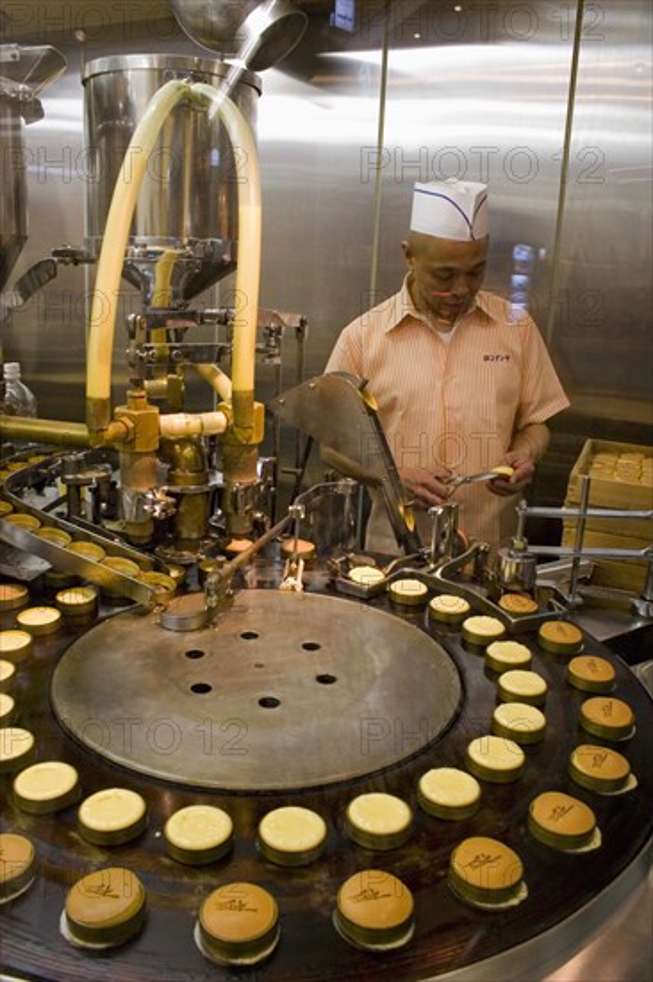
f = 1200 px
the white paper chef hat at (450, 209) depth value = 3.30 metres
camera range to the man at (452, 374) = 3.53 metres
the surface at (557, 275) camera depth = 4.02 metres
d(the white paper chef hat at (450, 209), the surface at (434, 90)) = 1.04 metres
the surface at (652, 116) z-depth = 3.82 metres
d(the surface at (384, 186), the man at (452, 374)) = 1.07 metres
